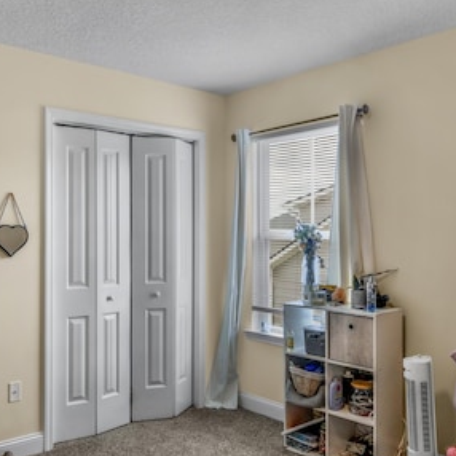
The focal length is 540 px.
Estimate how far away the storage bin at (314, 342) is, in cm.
331.4
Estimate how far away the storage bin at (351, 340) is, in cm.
309.6
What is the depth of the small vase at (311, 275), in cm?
353.1
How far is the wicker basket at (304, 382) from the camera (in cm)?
327.7
